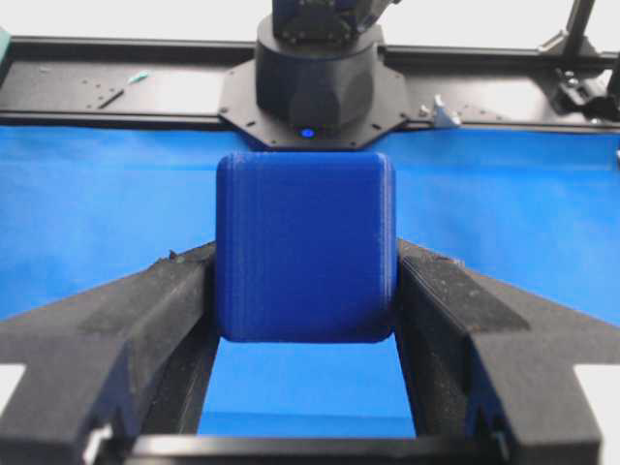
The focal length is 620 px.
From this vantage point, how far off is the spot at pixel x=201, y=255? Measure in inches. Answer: 5.6
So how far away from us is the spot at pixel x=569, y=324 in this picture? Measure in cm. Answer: 9.5
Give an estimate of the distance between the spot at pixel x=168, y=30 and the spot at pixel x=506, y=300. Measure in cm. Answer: 79.4
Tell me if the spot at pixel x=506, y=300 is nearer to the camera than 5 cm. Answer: No.
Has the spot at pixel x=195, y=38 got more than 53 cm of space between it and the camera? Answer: Yes.
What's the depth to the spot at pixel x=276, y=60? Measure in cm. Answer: 58.4
